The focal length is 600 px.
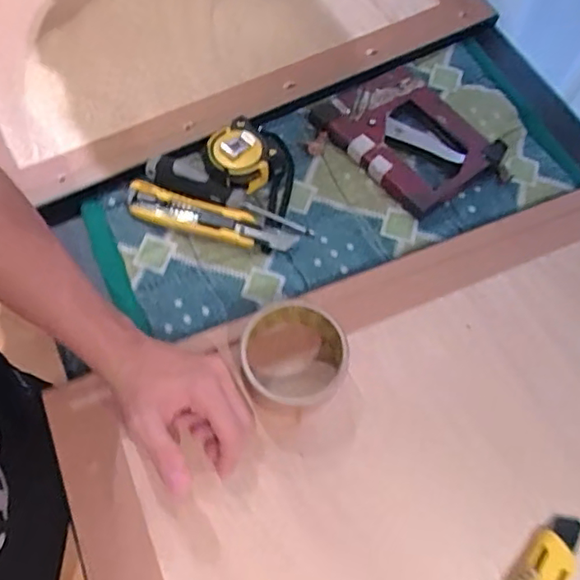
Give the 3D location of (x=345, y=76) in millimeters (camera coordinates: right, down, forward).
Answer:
(60, -234, 646)

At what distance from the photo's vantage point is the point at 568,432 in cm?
49.5

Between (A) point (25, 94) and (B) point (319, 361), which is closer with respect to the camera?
(B) point (319, 361)

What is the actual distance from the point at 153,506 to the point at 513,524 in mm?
276

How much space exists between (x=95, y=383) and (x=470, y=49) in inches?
21.26

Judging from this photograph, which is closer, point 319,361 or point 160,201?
point 319,361

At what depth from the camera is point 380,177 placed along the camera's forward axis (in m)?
0.592

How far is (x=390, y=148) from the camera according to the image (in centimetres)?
60.6

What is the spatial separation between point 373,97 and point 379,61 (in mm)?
63

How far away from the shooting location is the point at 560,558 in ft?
1.439

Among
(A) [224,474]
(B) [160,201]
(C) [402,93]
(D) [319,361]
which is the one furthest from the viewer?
(C) [402,93]

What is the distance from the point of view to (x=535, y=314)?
1.760 feet

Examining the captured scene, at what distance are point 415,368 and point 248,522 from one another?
0.184 m

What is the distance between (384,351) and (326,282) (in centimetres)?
8.7

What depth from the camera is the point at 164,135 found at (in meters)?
0.604

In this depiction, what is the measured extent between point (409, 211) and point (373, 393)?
0.191m

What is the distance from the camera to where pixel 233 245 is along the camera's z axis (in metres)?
0.557

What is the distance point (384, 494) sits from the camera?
18.61 inches

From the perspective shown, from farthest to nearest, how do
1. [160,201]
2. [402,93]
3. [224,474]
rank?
[402,93]
[160,201]
[224,474]

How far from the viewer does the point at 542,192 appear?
603 mm

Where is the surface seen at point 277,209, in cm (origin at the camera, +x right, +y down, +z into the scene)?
(-1.2, -7.9, 58.2)

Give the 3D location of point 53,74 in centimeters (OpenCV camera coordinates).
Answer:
(-24.9, -22.7, 62.1)

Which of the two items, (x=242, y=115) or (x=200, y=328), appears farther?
(x=242, y=115)
